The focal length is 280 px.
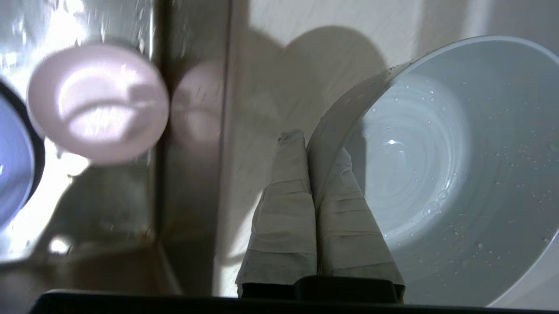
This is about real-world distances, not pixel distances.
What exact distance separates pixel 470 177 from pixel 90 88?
1.222ft

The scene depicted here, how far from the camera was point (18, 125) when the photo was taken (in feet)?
0.947

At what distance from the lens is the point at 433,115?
6.43 inches

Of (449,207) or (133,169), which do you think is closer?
(449,207)

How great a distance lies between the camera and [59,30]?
0.965 ft

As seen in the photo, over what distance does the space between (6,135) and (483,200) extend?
42.6cm

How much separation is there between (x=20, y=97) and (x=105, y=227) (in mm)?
169

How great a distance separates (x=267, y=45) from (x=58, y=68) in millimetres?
254

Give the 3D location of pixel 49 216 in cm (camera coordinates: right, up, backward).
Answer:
(-26.5, -6.7, -31.7)

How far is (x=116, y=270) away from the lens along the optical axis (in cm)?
33.6

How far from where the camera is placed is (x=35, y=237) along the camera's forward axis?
1.032ft

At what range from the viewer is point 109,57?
1.027ft

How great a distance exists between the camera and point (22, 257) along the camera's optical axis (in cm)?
31.2

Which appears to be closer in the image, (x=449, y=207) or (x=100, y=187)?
(x=449, y=207)

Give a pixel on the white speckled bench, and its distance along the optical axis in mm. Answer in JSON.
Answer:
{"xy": [279, 66], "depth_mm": 195}

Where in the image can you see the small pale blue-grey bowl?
(436, 174)

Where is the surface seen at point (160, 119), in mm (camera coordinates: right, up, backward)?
(-144, 47, -337)

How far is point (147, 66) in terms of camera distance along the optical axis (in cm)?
32.4
